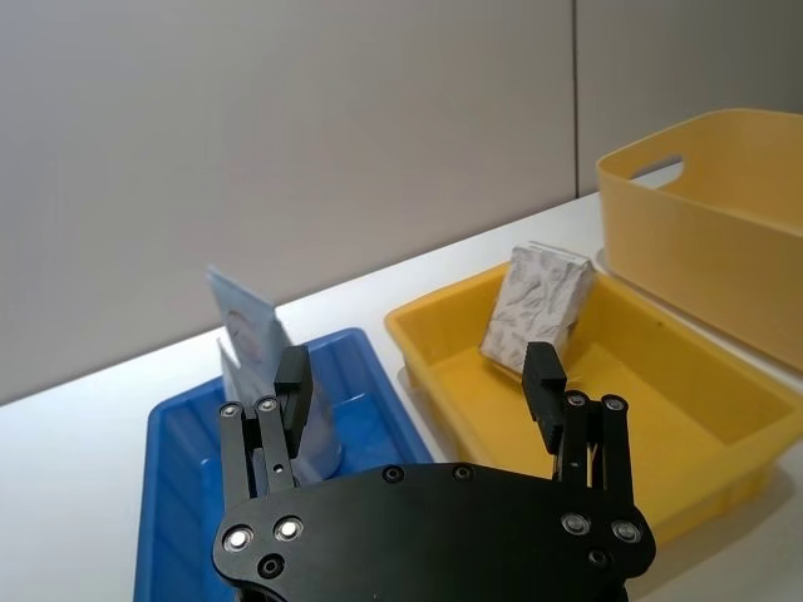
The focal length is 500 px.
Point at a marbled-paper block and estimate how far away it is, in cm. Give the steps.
Position in the image: (547, 282)
Opposite edges: (517, 371), (558, 250)
Span in pixels = √((558 - 517)² + (371 - 250)²) = 128 px
True span ≈ 9.8 cm
Distance from the camera = focal length · true span / span in pixels = 500 · 9.8 / 128 = 38.3 cm
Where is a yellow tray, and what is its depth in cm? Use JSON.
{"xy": [712, 420], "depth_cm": 32.1}
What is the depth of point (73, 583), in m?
0.340
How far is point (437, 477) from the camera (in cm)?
11.9
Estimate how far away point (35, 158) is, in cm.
41.6
